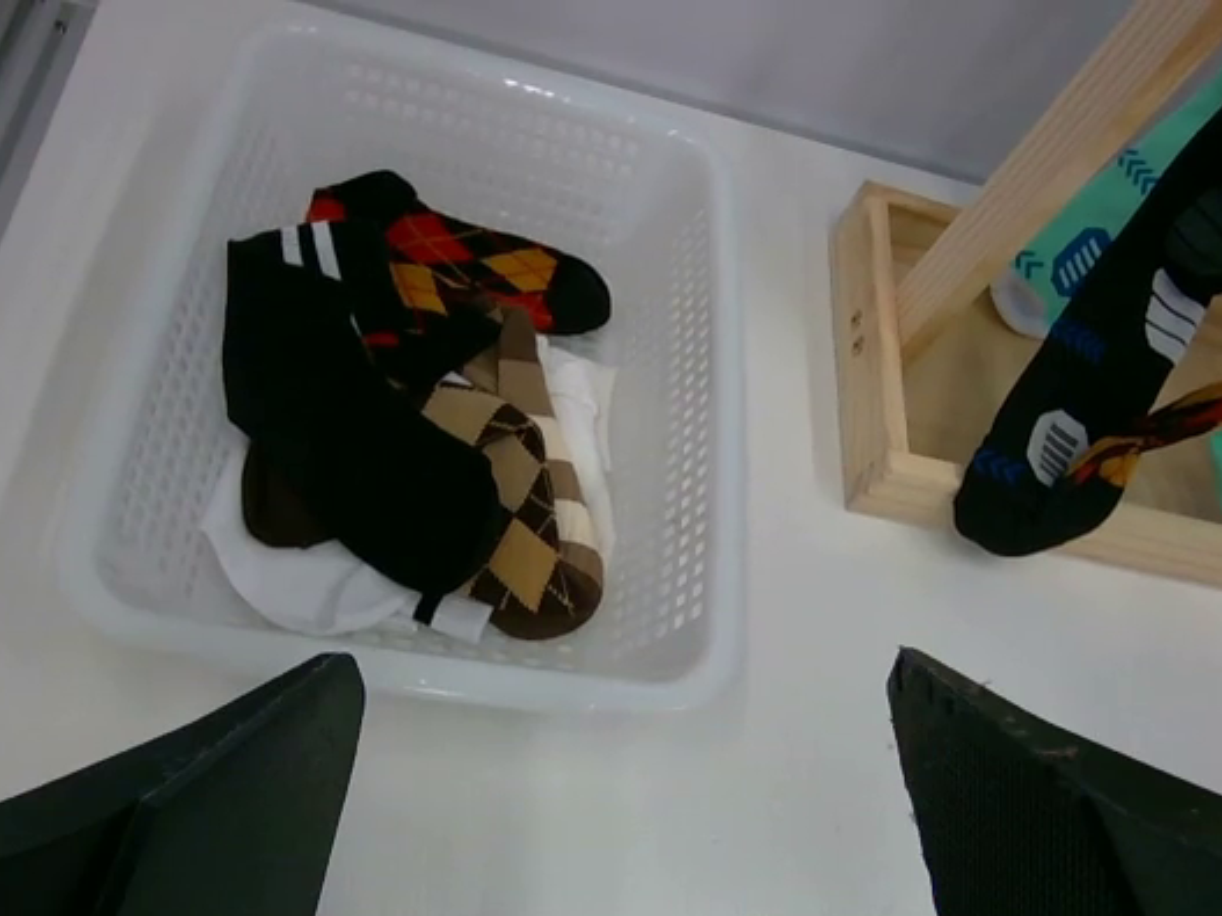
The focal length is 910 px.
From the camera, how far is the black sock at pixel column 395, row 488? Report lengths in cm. 43.9
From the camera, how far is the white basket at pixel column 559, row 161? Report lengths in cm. 51.9
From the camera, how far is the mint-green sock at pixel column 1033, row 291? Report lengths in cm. 65.0
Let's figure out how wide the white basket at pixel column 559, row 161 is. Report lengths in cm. 26.9
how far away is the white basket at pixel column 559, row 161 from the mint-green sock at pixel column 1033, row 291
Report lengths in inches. 14.2
